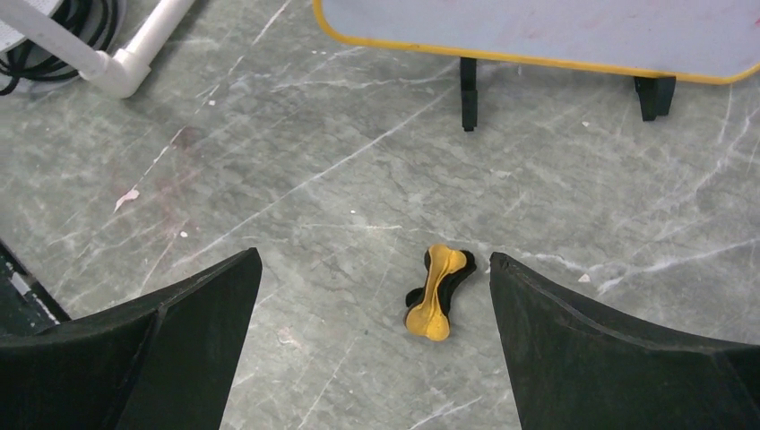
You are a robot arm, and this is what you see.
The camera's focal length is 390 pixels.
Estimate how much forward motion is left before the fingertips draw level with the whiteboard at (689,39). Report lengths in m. 0.196 m
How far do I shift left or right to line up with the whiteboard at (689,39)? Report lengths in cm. Right: 22.6 cm
